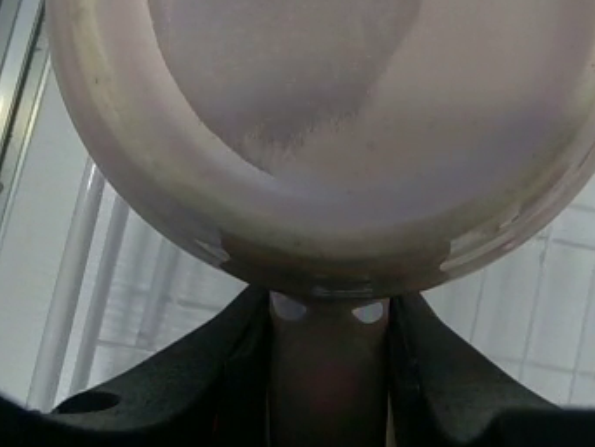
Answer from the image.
### how far is the point at (425, 68) from the mug seen at (350, 23) in real life
Give it in centimeters.
1.1

### Tell me the distance from the viewpoint to the mug seen at (350, 23). Give it in centimeters.
8.5

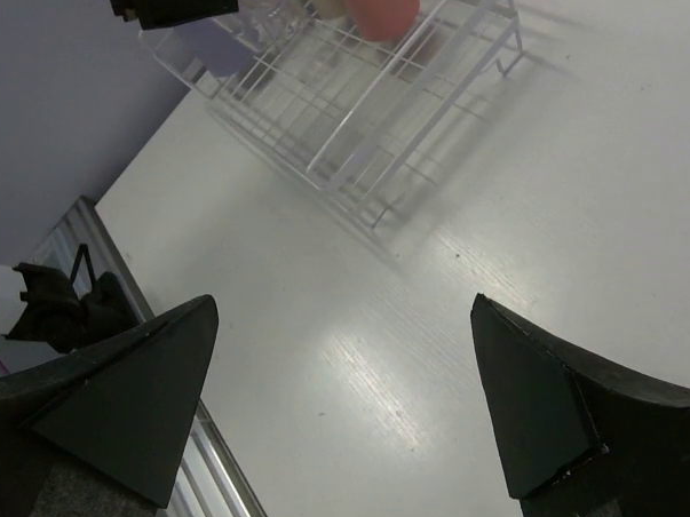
### how far is the point at (270, 90) from the bare table seen at (498, 231) in real life
Give it in centimeters.
40.3

### Tell me the distance from the viewpoint to the point at (270, 90). Give it in centimeters.
65.3

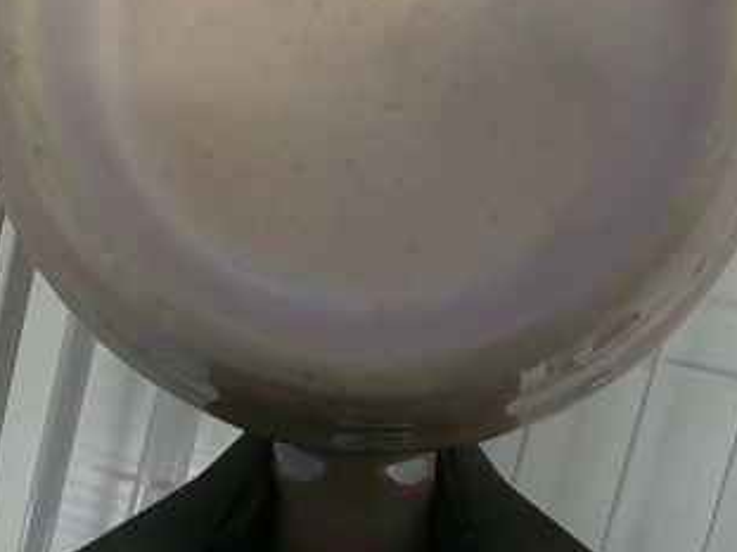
### how far is the point at (453, 209) from the pink mug seen at (382, 74) in real life
Give it in centimeters.
1.4

### Tell me the distance from the viewpoint to the pink mug seen at (382, 74). Give it in centimeters.
8.5

